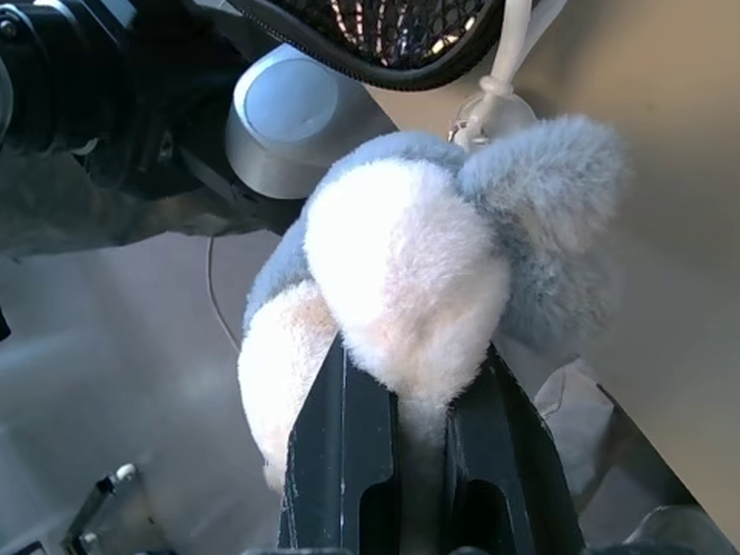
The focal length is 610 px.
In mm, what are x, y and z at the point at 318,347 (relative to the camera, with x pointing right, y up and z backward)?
(-10, -13, -113)

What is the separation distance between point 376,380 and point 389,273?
0.68 inches

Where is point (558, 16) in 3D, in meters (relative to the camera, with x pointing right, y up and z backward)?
(0.041, 0.056, -0.132)

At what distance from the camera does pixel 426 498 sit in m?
0.094

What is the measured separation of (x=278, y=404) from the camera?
0.112 meters

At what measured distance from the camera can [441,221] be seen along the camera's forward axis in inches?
3.70

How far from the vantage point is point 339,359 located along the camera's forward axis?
0.330 ft

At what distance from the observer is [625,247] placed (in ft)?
0.445

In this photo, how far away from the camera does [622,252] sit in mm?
136

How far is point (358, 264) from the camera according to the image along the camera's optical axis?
95mm

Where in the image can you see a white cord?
(528, 16)

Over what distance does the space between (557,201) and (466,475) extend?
1.72 inches

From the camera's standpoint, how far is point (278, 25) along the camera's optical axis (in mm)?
165
